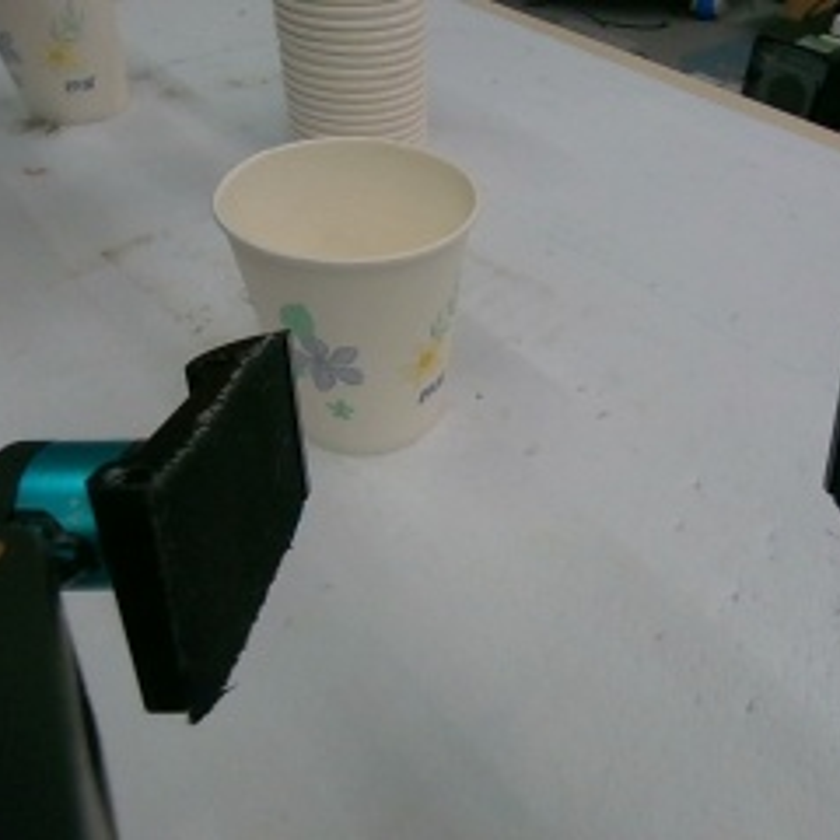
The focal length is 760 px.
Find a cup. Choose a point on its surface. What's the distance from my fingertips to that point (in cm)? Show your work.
Where the fingertips would meet: at (566, 463), depth ≈ 11.2 cm
Cup: at (344, 211), depth ≈ 24.8 cm
Ahead = object depth - fingertip depth = 24.8 - 11.2 = 13.6 cm
Right of the fingertips ≈ -6.2 cm
Down from the fingertips ≈ -7.4 cm
Total distance = √(ahead² + right² + down²) = √(13.6² + (-6.2)² + (-7.4)²) = 16.7 cm
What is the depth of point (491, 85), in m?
0.48
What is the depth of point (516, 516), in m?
0.24
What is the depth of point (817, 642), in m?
0.21
